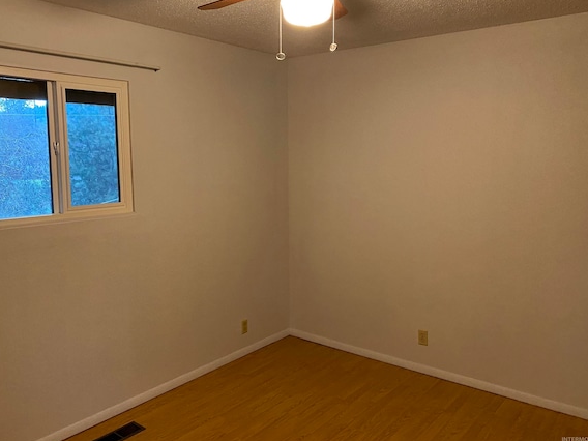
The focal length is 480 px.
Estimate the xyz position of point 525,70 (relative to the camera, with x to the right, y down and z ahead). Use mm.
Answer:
(1421, -920, 2989)

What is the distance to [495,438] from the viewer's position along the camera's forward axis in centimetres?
280

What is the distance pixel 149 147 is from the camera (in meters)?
3.08

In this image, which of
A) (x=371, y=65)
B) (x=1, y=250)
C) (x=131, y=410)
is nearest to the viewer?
(x=1, y=250)

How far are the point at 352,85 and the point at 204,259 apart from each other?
68.7 inches

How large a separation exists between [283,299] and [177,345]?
1.18 meters

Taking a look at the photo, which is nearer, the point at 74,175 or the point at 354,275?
the point at 74,175

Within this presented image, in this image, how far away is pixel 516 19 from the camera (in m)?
2.90

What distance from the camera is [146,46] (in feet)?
9.87

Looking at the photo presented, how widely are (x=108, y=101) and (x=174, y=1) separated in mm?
758

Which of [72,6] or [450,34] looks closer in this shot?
[72,6]

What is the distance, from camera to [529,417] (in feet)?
9.90

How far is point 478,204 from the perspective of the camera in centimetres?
324

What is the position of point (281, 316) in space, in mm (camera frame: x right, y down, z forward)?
(-116, 850, 4289)

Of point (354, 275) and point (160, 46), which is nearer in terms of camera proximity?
point (160, 46)

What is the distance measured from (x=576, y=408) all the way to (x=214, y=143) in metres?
2.92

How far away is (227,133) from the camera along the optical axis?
360cm

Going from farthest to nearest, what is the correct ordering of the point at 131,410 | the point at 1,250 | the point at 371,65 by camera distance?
1. the point at 371,65
2. the point at 131,410
3. the point at 1,250

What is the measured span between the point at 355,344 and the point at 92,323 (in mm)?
2076

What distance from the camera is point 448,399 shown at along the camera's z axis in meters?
3.24

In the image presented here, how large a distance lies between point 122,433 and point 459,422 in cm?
201

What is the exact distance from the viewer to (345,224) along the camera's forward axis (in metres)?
3.90

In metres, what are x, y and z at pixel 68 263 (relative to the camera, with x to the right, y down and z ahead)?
(-1.29, 0.25, 2.72)
